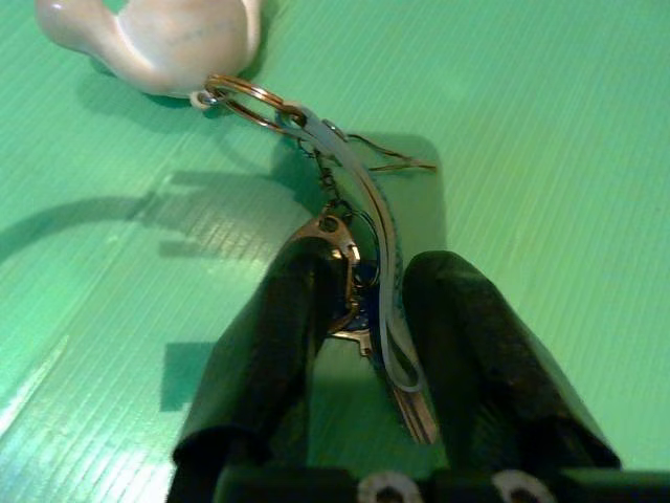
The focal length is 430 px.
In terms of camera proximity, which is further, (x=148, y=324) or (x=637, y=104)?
(x=637, y=104)

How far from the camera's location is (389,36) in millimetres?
145

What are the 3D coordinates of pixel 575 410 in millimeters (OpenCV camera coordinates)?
(35, 24, 62)

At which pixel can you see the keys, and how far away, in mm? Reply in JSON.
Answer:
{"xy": [412, 413], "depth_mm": 100}

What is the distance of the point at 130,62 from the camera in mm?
102

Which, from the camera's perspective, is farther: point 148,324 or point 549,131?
point 549,131

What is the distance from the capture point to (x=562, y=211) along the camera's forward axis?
13.8 cm

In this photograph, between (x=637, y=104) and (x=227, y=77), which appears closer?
(x=227, y=77)

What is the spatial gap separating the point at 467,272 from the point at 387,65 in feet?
0.289

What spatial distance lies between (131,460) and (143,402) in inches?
0.48

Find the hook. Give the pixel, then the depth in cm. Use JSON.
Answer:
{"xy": [342, 237], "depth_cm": 10.6}

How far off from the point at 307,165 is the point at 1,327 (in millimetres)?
85

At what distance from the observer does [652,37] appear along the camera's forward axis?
6.62 inches

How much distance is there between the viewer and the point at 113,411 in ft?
0.320

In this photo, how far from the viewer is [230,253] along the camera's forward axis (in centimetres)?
11.1

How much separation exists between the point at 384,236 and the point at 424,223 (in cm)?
2.8

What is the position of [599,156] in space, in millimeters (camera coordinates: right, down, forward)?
(92, -31, 148)

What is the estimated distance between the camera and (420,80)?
143 mm

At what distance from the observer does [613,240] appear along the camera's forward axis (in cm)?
13.8
